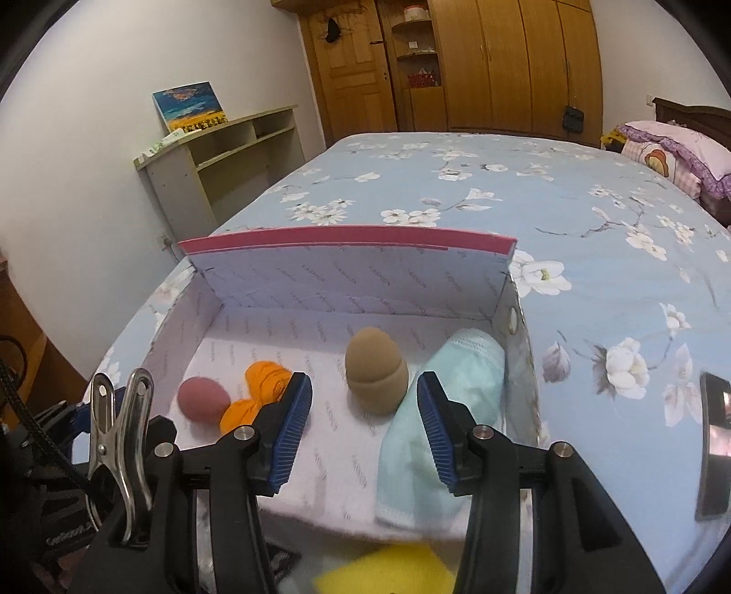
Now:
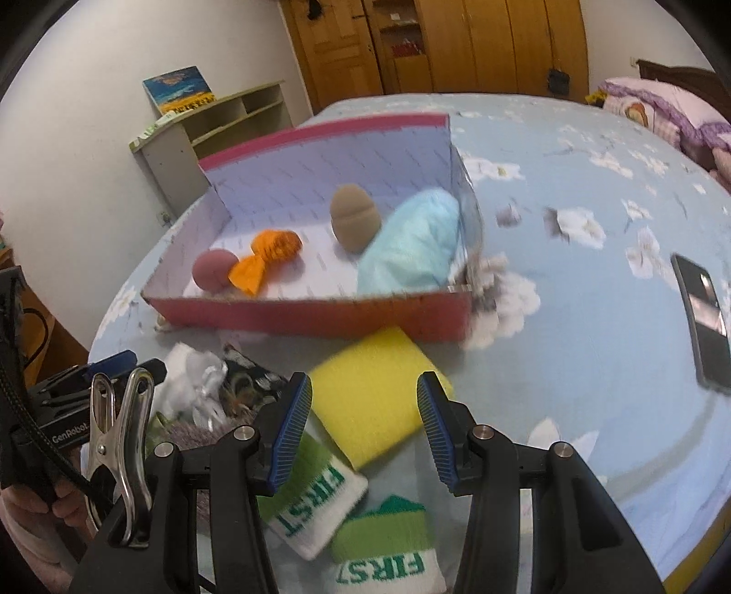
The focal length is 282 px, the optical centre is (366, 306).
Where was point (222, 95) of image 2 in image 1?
[233, 117]
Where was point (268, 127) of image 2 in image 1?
[279, 151]
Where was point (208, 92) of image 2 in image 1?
[219, 112]
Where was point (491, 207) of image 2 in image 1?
[538, 350]
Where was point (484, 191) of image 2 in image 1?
[529, 316]
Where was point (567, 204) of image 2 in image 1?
[615, 330]
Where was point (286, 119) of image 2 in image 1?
[297, 145]
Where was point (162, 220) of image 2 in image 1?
[162, 243]
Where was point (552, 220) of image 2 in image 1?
[601, 365]
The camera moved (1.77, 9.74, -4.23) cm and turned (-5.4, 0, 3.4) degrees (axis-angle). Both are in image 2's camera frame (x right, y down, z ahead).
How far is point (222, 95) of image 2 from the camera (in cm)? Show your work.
Match in image 1: (233, 117)
Lens distortion: too large to triangulate
Estimated depth: about 142.3 cm
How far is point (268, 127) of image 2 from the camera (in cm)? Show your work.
Match in image 1: (279, 151)
Lens distortion: too large to triangulate
Estimated depth: about 176.7 cm
